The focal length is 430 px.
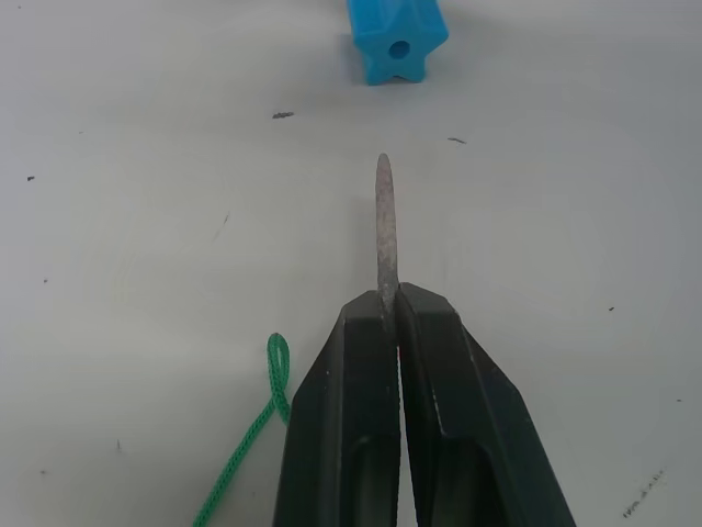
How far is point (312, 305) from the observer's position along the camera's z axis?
0.118m

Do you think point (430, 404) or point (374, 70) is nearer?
point (430, 404)

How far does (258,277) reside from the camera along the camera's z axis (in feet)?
0.405

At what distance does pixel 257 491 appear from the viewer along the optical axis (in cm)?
9.9

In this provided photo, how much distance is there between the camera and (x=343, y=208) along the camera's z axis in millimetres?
132

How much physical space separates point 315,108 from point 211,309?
0.269ft

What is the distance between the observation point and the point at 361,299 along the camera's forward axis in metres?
0.090

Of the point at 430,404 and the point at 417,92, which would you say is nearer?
the point at 430,404

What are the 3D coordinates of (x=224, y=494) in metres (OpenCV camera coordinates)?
(-0.029, 0.054, 0.099)

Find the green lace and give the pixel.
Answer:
(257, 424)

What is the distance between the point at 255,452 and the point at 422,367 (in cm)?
5.8

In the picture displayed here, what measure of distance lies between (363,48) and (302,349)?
0.101m

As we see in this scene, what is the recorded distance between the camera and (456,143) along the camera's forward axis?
14.8 cm

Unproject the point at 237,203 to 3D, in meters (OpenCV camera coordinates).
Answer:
(-0.036, -0.018, 0.136)

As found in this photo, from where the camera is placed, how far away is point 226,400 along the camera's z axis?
108mm

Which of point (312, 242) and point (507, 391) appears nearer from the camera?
point (507, 391)

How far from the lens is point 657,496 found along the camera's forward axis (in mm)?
98

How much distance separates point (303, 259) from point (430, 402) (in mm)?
72
